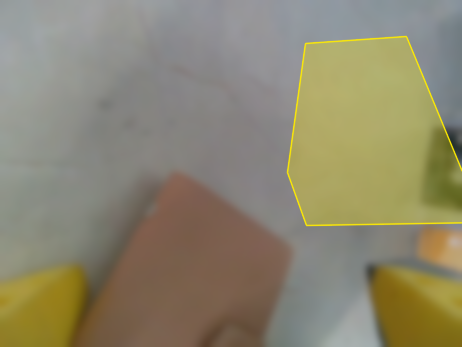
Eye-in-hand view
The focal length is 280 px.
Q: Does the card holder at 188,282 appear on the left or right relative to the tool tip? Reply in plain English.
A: I'm going with left.
